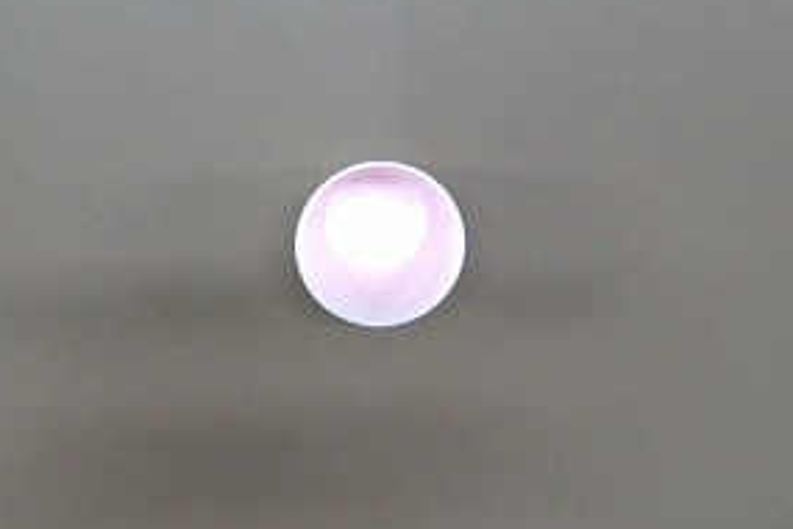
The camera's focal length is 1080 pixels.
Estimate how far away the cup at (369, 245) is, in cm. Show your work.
True size ≈ 8.8 cm
Edge pixels: (293, 245), (466, 245)
Size in the image = 466 - 293 = 173 px
Distance = focal length · true size / size in the image = 1080 · 8.8 / 173 = 54.9 cm
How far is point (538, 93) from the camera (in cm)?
56.0
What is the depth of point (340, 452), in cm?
59.3
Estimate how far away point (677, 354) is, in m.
0.585
